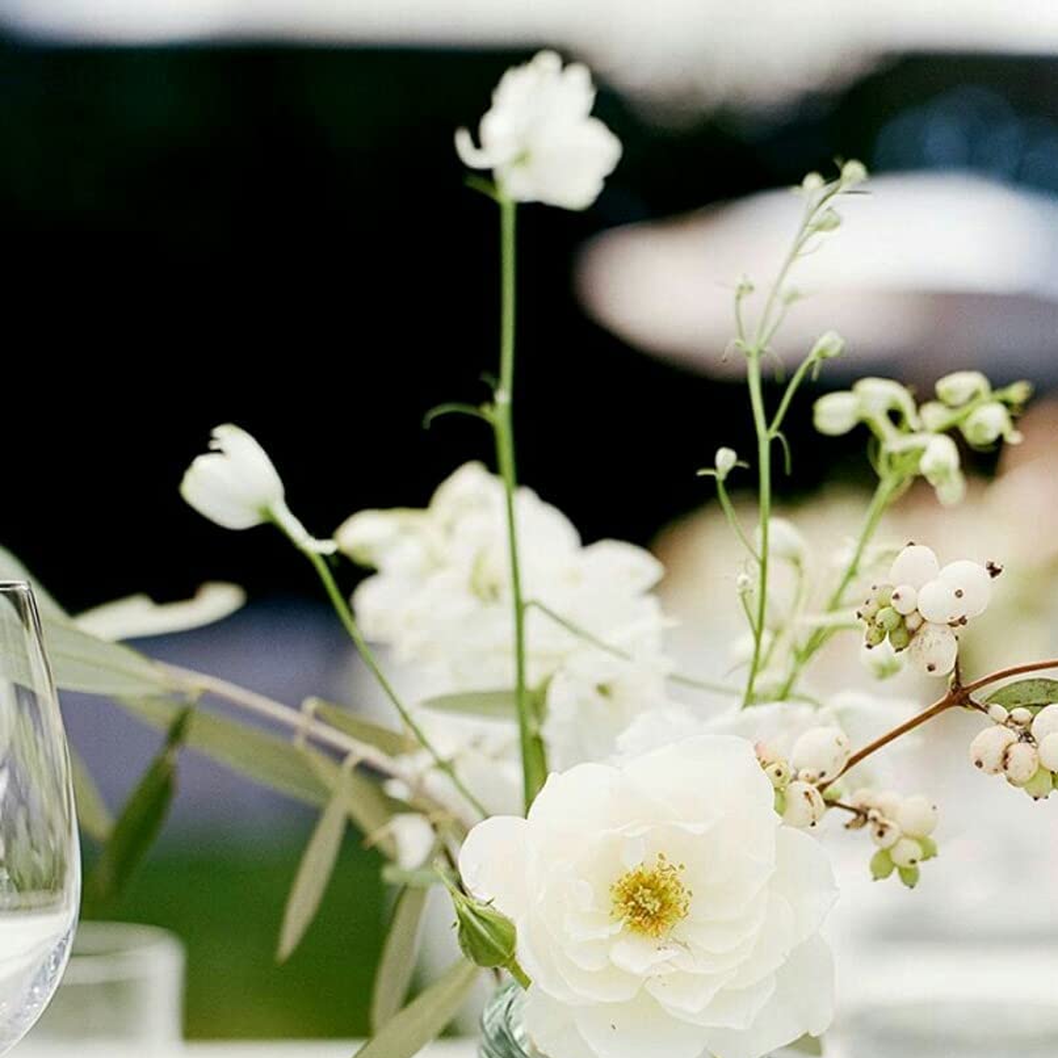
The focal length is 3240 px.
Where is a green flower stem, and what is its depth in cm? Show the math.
Location: (509, 482)
Opposite edges: (498, 192), (525, 810)
Span in the image = √((525 − 498)² + (810 − 192)²) = 619 px
Real span ≈ 11.7 cm
Distance from the camera = focal length × real span ÷ span in the image = 3240 × 11.7 ÷ 619 = 61.2 cm
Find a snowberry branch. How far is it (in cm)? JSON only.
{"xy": [1012, 672], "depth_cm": 56.2}
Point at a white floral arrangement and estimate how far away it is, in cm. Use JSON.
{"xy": [595, 706], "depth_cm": 64.6}
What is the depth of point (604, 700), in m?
0.647
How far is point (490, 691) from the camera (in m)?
0.648
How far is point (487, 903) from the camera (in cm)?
56.9
